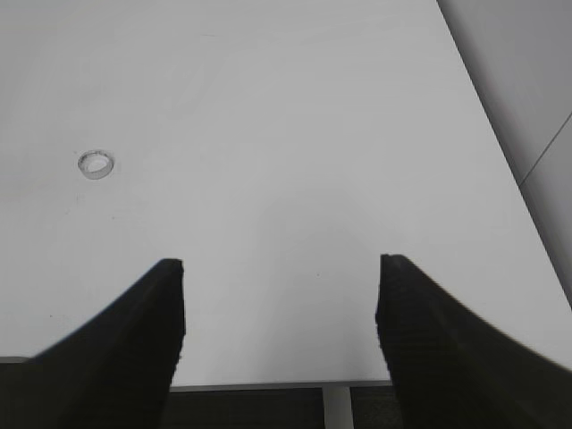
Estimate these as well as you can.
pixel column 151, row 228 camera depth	371 mm
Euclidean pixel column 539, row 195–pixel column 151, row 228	372 mm
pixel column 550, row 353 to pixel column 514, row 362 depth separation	261 mm
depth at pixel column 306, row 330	332 mm
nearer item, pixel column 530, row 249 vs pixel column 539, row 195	pixel column 530, row 249
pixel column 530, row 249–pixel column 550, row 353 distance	85 mm
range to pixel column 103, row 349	76 mm
